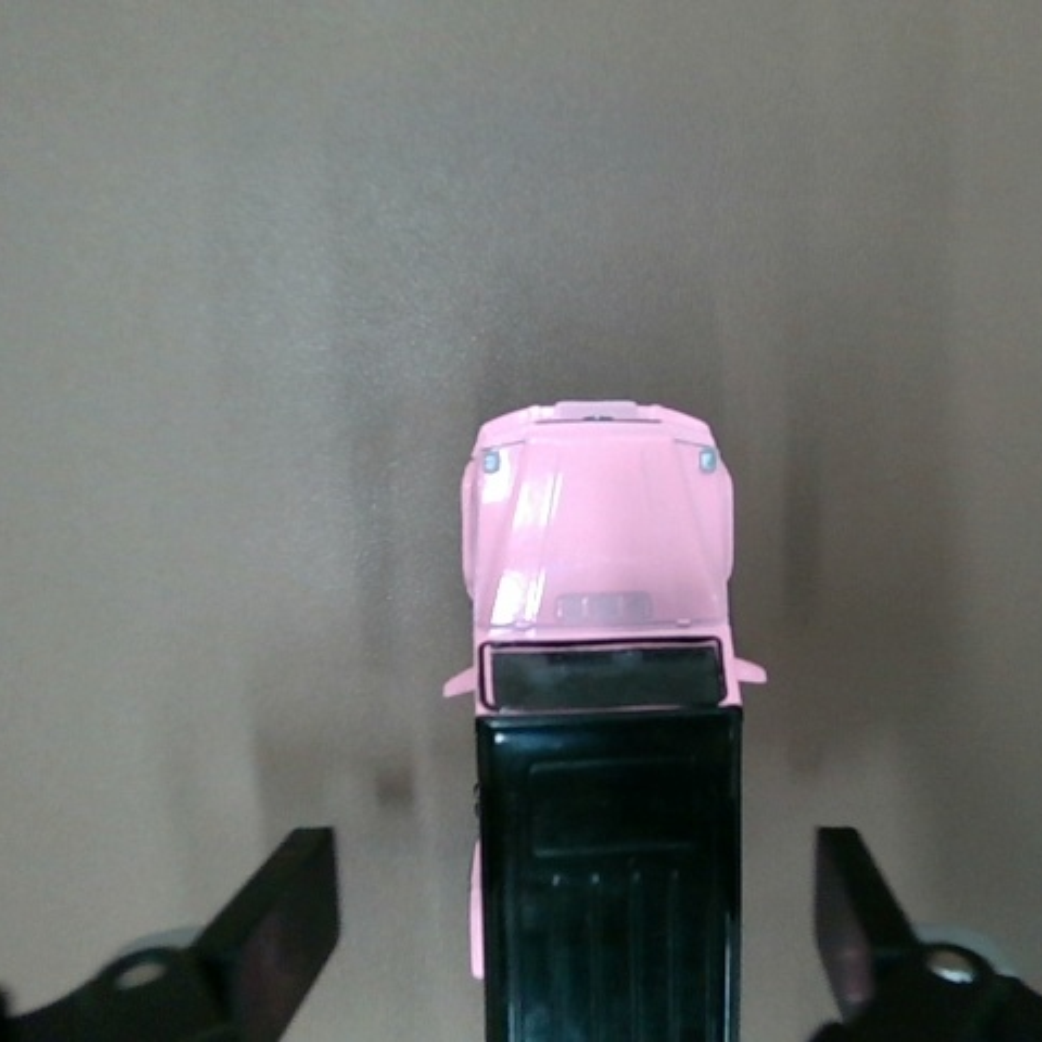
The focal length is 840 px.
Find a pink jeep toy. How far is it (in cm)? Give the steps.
Position in the image: (604, 654)
Opposite edges: (478, 721), (739, 721)
Span in the image = 739 − 478 = 261 px
Actual span ≈ 4.0 cm
Distance = focal length × actual span ÷ span in the image = 840 × 4.0 ÷ 261 = 12.9 cm
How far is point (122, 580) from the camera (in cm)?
16.2
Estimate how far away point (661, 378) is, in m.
0.169
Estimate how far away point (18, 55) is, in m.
0.152
